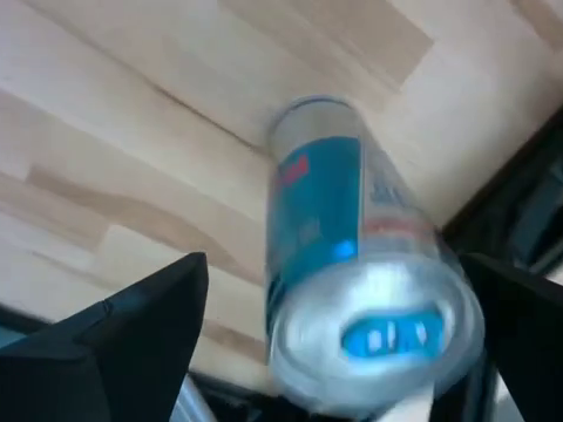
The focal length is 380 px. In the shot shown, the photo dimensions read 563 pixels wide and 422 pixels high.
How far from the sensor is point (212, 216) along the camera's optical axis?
0.763ft

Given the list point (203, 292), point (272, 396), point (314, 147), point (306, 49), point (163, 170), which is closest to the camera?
point (203, 292)

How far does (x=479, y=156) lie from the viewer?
214 mm

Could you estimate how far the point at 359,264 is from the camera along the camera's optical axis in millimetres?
82

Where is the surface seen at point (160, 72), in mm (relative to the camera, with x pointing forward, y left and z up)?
(188, 58, 67)

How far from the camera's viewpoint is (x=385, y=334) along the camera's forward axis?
0.089 metres

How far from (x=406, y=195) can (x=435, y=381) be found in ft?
0.165

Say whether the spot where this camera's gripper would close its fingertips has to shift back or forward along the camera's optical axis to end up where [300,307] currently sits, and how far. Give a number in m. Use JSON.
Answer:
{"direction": "back", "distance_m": 0.021}

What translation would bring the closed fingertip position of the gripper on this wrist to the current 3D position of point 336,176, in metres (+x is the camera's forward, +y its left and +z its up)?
(0.002, 0.002, 0.028)

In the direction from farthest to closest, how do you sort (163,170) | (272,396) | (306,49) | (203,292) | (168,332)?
(272,396) → (163,170) → (306,49) → (203,292) → (168,332)

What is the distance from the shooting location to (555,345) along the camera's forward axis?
69mm

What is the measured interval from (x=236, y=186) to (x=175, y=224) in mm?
46

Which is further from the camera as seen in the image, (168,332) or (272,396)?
(272,396)

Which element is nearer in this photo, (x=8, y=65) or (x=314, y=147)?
(x=314, y=147)

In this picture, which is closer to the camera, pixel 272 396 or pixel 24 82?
pixel 24 82

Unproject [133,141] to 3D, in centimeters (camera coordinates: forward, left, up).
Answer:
(20.7, 7.8, 3.7)

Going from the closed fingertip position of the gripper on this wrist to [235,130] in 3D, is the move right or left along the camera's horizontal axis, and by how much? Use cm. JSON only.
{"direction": "left", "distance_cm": 4.2}

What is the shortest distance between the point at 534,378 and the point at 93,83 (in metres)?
0.208

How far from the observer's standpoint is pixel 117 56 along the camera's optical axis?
18.4cm

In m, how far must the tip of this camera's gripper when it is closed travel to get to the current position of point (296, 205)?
0.024

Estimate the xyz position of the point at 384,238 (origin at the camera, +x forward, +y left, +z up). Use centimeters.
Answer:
(8.4, -2.3, -0.6)

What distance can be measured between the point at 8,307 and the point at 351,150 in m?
0.265

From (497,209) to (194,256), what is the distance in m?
0.174

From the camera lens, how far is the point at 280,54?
0.605 feet

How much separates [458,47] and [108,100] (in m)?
0.176

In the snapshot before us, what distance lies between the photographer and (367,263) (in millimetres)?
82

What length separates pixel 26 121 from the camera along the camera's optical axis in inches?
7.88
